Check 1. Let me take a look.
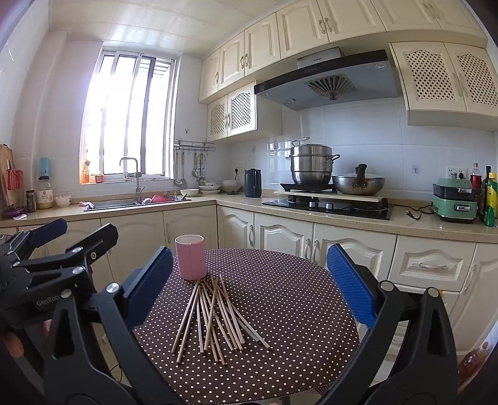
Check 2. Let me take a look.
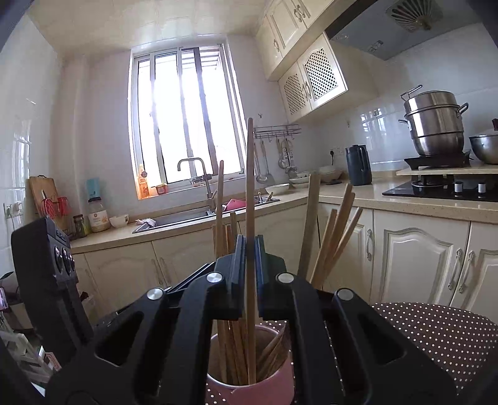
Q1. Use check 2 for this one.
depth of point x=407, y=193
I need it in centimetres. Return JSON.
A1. {"estimate_cm": 53.3}

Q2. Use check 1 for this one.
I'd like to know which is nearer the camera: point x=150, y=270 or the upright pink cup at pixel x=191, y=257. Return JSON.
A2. {"estimate": "point x=150, y=270"}

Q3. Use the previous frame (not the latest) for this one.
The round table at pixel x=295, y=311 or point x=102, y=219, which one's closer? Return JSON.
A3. {"estimate": "round table at pixel x=295, y=311"}

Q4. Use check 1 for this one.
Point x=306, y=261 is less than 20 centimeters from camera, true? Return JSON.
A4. {"estimate": false}

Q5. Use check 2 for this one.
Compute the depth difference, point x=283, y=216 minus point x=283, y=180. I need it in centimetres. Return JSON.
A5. {"estimate_cm": -61.6}

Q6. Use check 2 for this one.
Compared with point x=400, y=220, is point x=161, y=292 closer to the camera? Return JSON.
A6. {"estimate": true}

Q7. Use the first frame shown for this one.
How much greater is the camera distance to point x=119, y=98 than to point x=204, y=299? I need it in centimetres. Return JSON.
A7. {"estimate_cm": 99.6}

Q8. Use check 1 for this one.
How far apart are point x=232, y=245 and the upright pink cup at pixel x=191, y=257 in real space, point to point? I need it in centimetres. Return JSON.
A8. {"estimate_cm": 92.8}

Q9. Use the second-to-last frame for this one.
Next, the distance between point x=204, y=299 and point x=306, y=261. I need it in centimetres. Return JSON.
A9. {"estimate_cm": 35.5}

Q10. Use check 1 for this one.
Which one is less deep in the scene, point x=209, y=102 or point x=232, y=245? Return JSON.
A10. {"estimate": "point x=232, y=245"}

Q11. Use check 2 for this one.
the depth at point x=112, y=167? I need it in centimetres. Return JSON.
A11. {"estimate_cm": 118.0}

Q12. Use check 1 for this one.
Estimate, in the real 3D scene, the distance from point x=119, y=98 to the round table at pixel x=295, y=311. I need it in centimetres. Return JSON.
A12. {"estimate_cm": 206.2}

